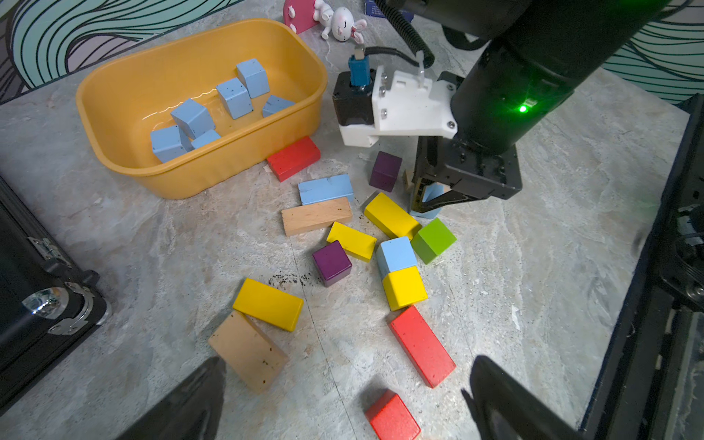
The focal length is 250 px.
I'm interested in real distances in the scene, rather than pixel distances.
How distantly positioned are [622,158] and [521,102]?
379 millimetres

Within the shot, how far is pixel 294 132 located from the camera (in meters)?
0.30

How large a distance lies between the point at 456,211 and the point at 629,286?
20.5cm

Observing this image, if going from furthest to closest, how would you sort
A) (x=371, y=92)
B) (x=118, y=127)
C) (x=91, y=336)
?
(x=118, y=127) > (x=91, y=336) > (x=371, y=92)

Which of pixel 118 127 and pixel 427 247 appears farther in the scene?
pixel 118 127

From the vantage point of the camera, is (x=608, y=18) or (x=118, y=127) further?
(x=118, y=127)

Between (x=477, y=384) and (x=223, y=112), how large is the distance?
1.258ft

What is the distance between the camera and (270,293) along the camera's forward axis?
9.28 inches

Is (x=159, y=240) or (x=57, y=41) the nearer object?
(x=159, y=240)

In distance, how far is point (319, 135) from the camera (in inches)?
13.30

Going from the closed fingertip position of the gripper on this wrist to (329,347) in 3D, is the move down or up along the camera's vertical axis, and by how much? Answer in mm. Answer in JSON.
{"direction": "down", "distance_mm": 59}

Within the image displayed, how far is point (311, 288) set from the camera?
25.4 centimetres

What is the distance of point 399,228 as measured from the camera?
272 millimetres

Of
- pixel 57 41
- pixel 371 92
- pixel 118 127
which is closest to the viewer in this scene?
pixel 371 92

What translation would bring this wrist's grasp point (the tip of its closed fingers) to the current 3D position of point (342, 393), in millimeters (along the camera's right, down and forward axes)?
(-5, 90, 124)

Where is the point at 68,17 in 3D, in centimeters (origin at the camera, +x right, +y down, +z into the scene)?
(-39.6, -27.5, 35.0)

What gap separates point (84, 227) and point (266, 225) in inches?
7.50

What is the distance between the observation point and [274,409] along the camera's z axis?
0.693ft

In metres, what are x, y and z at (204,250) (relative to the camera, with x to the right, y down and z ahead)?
(-0.153, 0.027, 0.263)

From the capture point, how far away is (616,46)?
0.363 ft

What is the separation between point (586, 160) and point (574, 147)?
2.3 cm

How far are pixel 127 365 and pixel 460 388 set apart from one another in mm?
300

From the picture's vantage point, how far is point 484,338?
0.805 ft

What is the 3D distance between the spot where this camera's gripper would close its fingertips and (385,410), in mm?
131

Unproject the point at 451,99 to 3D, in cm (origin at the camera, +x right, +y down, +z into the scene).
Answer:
(7.6, -8.6, 18.2)

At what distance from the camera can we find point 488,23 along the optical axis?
0.374 feet

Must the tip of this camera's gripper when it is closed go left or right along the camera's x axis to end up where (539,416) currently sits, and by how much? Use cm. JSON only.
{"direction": "right", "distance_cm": 5.0}
